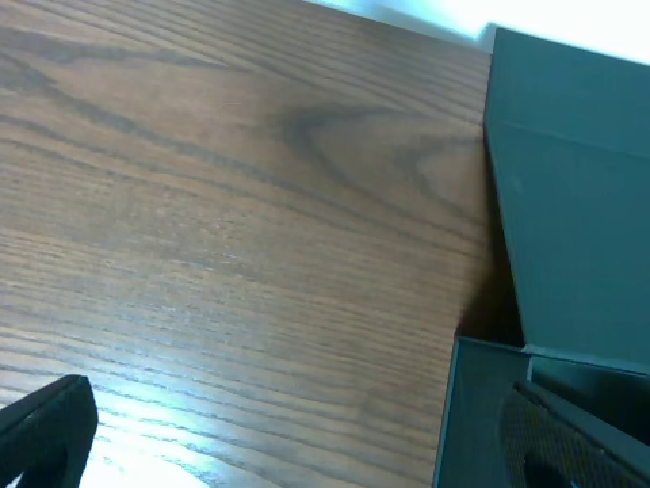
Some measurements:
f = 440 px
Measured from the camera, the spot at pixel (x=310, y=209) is 0.32 m away.
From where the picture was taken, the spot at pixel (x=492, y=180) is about 0.35 m away.
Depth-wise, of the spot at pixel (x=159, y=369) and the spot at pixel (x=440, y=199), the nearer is the spot at pixel (x=159, y=369).
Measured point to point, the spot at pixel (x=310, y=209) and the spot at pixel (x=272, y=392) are 0.13 m apart.
